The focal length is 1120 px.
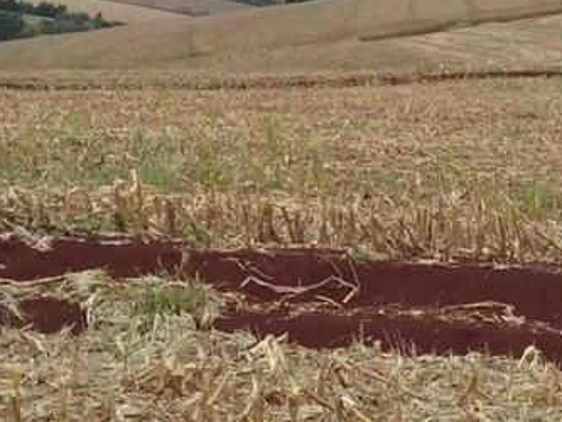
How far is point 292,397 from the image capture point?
19.0 ft

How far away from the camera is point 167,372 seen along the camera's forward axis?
6.61 metres

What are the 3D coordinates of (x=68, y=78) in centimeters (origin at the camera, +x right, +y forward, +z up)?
(-716, 3902, 448)

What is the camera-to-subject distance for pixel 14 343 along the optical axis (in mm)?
7502

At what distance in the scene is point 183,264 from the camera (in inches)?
363

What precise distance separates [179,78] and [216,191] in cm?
2563

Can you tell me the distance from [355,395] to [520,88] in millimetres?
27343

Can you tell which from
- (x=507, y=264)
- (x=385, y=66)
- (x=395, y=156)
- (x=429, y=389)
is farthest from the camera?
(x=385, y=66)

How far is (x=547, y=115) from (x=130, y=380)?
20.3m

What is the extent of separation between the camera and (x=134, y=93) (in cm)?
3167

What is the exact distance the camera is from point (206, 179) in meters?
14.7

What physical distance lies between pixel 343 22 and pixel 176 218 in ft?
157

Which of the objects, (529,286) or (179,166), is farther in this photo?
(179,166)

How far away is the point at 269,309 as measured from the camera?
8555 mm

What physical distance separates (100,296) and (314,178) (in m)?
7.03

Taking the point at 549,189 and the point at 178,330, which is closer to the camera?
the point at 178,330

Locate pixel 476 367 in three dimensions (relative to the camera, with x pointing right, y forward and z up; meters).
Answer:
(1.22, 6.86, -0.97)

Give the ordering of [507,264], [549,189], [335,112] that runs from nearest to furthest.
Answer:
1. [507,264]
2. [549,189]
3. [335,112]

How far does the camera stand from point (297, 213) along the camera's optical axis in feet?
36.5

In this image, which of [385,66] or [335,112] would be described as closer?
[335,112]

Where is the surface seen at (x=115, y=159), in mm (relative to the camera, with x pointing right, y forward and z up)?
(-2402, 16741, 749)

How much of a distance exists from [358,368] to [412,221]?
406cm

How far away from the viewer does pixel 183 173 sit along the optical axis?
15495 mm
